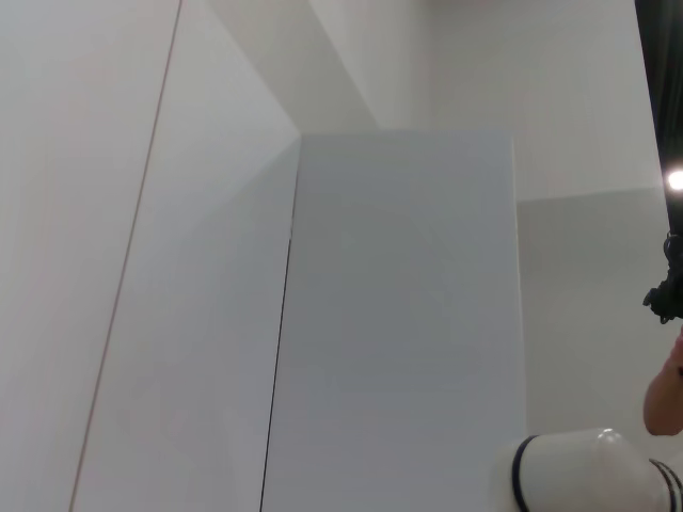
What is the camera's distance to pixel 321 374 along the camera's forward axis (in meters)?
1.031

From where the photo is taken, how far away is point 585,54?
2.285 m

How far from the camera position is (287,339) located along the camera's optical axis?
42.21 inches

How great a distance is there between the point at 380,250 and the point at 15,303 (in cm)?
62.6

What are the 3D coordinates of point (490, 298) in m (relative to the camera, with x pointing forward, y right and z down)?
(1.018, 0.244, 0.061)

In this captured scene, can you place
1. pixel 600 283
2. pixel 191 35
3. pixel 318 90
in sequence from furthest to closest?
1. pixel 600 283
2. pixel 318 90
3. pixel 191 35

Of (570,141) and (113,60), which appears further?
(570,141)

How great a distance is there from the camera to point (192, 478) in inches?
32.27

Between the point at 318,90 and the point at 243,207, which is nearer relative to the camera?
the point at 243,207

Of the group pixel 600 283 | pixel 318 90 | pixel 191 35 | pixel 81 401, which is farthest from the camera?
pixel 600 283

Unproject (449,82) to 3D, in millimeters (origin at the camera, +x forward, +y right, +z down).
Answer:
(2474, 437, -670)

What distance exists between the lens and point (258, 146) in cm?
109.3

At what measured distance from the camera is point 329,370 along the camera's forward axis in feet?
3.382

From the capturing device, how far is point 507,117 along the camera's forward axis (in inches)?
90.80

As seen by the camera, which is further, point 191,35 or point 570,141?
point 570,141

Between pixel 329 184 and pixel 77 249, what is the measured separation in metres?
0.585

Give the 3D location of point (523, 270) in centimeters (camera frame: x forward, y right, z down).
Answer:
(204.8, 59.3, 3.6)

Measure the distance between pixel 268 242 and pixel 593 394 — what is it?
1172 mm

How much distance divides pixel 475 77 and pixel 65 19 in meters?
1.959

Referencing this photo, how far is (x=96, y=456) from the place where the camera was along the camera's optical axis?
0.673 metres

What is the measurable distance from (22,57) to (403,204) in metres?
0.656

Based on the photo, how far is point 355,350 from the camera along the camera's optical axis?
40.75 inches

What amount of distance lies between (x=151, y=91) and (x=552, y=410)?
4.782 ft
